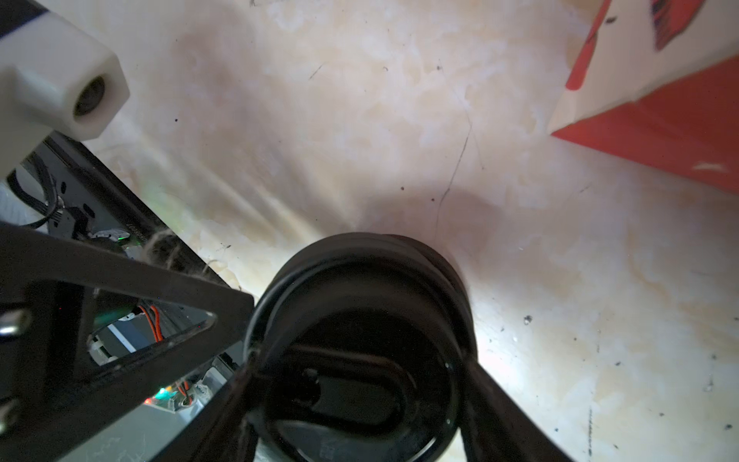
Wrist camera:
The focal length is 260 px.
Is the separation between the point at <105, 112> and the camera under 64 mm? True or false?
=> False
What depth would a depth sensor at the camera report for the point at <325, 367>?
=> About 79 mm
Could you figure out which of the black sip lid @ <356, 395> and the point at <645, 404> is farther away?
=> The point at <645, 404>
is the point at <616, 347> closer than 300 mm to the camera
True or false?
=> True
Tell me how far into the scene the point at <518, 54> sits, measured from the camera.
=> About 121 mm
How far away from the viewer does the point at <329, 133> sit?
=> About 155 mm
Where along the depth axis is the point at <142, 428>, counting from the camera?
=> About 253 mm
